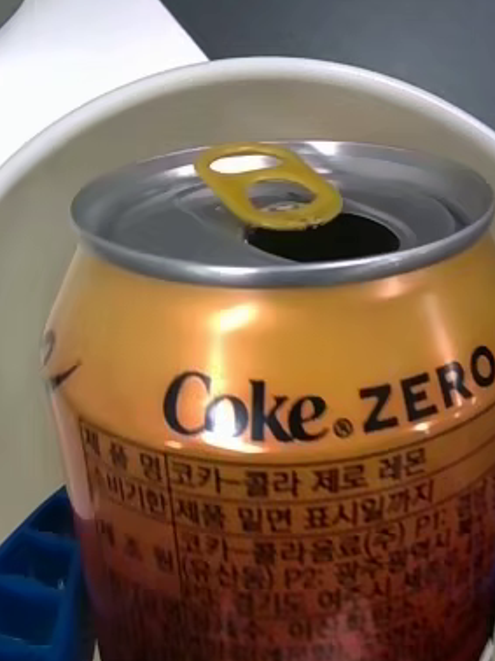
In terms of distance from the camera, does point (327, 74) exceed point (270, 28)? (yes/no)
No
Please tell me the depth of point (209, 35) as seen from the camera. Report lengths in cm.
Roughly 41.4 centimetres
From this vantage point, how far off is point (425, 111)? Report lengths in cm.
Roughly 20.1 centimetres
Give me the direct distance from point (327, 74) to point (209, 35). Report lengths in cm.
Roughly 24.5 centimetres
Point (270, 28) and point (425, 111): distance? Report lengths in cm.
Roughly 25.2 centimetres
